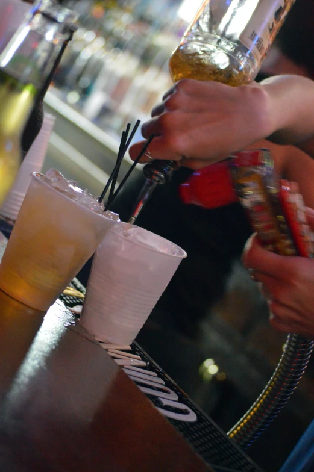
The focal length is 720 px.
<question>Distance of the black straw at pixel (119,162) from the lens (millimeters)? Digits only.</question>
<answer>583</answer>
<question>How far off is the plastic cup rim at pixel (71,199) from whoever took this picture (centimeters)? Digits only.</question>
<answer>54.1</answer>
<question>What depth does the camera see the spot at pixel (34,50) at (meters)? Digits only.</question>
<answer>0.605</answer>
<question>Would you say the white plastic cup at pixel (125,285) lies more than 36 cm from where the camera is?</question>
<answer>yes</answer>
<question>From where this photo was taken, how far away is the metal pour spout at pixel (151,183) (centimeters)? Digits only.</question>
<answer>61.4</answer>
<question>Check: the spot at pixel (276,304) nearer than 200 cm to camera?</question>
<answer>yes</answer>
